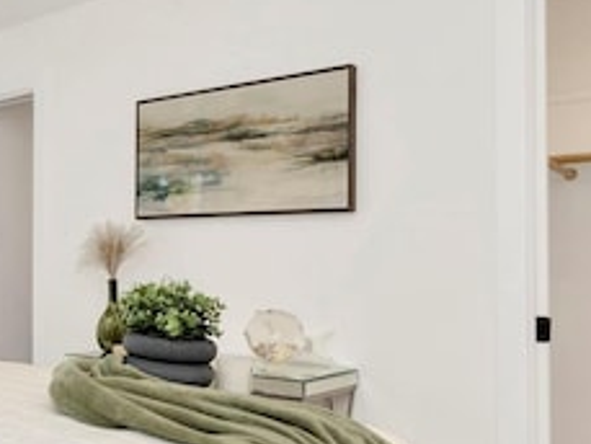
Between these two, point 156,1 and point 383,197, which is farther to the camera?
point 156,1

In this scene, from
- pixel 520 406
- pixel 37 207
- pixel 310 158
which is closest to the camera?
pixel 520 406

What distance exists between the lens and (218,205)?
338cm

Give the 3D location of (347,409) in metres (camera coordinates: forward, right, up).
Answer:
(2.98, 0.18, -0.72)

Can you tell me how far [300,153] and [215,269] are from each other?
0.65m

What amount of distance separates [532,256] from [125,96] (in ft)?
6.71

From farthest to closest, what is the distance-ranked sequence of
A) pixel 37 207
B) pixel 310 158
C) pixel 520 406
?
pixel 37 207, pixel 310 158, pixel 520 406

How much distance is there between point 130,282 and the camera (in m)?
3.68

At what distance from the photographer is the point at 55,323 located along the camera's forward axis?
154 inches

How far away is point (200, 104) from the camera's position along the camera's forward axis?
3467 millimetres

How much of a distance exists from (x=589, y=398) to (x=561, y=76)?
5.19 ft

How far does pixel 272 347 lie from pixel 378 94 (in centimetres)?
104

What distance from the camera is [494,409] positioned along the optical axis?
2.72 meters

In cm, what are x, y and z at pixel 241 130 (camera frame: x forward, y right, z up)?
(335, -25, 39)

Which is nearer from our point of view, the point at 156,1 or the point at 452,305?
the point at 452,305

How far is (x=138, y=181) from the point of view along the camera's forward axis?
12.0 ft

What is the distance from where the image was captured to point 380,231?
9.81 feet

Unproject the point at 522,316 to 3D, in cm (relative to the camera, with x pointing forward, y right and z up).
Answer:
(270, 72, -32)

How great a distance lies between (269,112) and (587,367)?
2.05 metres

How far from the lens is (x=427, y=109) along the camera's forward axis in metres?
2.94

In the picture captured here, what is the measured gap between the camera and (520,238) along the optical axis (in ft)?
8.94

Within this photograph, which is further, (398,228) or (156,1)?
(156,1)

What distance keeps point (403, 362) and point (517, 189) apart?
72 centimetres
